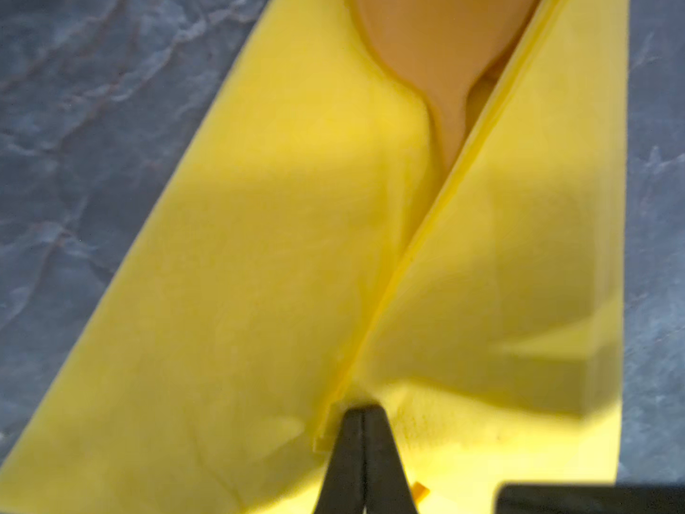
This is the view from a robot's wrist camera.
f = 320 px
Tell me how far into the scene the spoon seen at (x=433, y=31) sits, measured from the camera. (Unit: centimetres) 7.0
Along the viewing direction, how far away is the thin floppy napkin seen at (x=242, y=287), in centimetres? 7.9
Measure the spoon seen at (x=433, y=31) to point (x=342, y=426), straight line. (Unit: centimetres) 9.4
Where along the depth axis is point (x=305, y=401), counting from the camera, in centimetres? 9.1
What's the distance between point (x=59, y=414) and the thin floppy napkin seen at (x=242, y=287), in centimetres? 5.0
